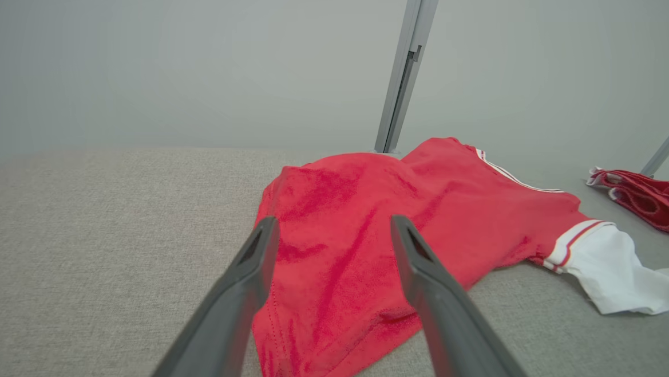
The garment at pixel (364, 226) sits 10 in from the camera.
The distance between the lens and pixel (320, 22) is 23 in.
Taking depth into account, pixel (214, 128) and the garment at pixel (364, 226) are 21 in apart.
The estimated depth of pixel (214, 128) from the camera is 26 in.
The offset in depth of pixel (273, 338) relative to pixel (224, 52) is -16 in.
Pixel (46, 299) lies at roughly 7 in from the camera.
